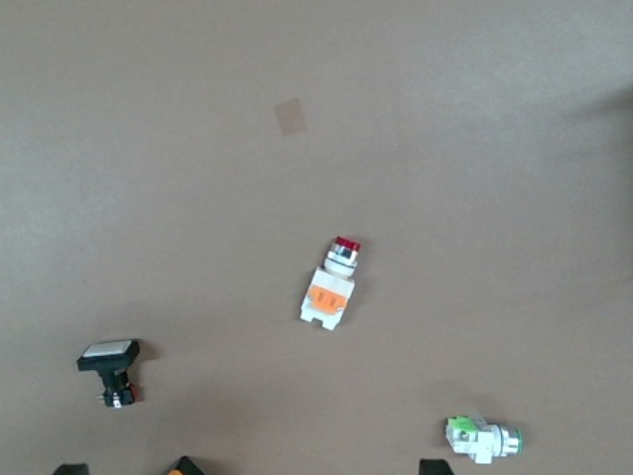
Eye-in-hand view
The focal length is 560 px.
Estimate how far from the lens point (52,145) is. [cm] Number only. Answer: 51.9
How far is point (52,145) away from point (172,145)? [cm] Number only. Answer: 11.6
How far into the scene is point (376,474), counting from the camera? [cm] Number only. Answer: 53.6
How far away does point (86,79) sit from the point where this was shot? [cm] Number only. Answer: 51.4
Could you estimate how far point (310,168) is from the camera? [cm] Number only. Answer: 51.5
the depth at point (603,431)? [cm] Number only. Answer: 52.7
From the camera, how far is point (172,145)? [cm] Number only. Answer: 51.6
what is distance of point (253,421) to the camera
[cm] Number only. Answer: 53.4
